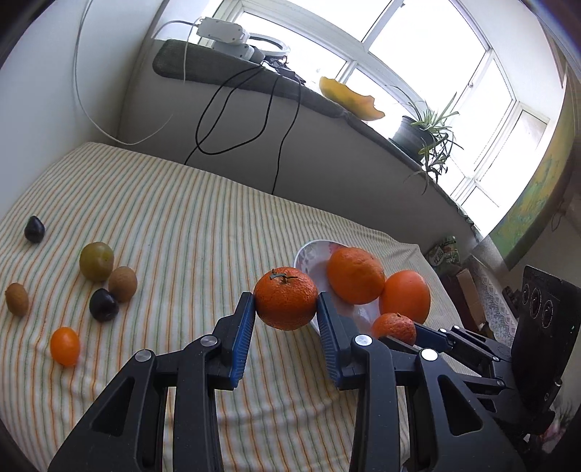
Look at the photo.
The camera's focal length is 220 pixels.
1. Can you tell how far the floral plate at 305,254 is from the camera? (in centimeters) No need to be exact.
Roughly 25 cm
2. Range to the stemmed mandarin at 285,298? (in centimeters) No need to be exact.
Roughly 11 cm
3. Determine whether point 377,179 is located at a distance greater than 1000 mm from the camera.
No
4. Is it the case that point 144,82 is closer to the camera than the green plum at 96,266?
No
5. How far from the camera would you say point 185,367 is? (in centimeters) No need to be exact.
Roughly 6 cm
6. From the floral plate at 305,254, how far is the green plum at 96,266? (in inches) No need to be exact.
Roughly 8 in
